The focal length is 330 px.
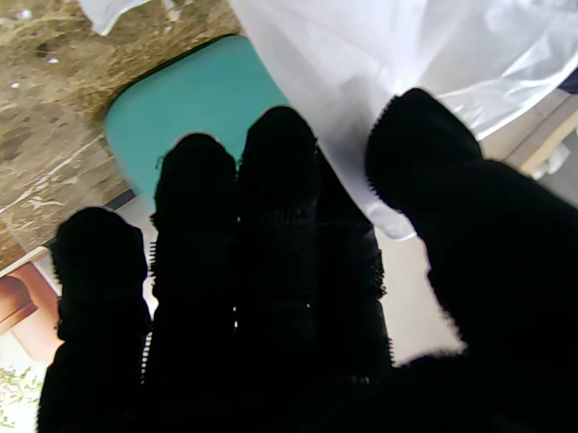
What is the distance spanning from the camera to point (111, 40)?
0.182 meters

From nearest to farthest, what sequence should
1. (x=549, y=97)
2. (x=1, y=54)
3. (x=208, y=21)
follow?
(x=1, y=54), (x=208, y=21), (x=549, y=97)

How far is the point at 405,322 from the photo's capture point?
0.654 m

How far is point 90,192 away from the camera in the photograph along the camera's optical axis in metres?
0.376

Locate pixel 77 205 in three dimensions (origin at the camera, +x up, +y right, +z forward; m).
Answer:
(0.013, -0.261, 0.390)

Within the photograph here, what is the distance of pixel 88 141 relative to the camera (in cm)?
26.9

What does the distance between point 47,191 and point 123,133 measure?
13.3 centimetres

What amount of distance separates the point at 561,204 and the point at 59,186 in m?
0.369

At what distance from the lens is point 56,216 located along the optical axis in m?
0.372

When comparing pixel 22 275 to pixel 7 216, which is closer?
pixel 7 216

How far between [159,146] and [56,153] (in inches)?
3.78

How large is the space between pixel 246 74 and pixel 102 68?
103 mm

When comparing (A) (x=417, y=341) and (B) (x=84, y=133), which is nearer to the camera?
(B) (x=84, y=133)

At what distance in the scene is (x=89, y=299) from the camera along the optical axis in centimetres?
9.6

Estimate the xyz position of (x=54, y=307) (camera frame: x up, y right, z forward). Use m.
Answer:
(-0.141, -0.366, 0.489)

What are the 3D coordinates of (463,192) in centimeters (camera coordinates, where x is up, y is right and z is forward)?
(0.5, 3.3, 6.5)

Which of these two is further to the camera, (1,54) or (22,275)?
(22,275)

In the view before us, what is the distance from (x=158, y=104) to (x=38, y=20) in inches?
3.69

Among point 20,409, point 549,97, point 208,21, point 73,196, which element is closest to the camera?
point 208,21

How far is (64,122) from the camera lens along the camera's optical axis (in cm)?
22.1

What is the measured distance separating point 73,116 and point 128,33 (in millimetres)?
78

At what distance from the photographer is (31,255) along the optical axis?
17.60 inches

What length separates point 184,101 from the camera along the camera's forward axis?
0.772 feet
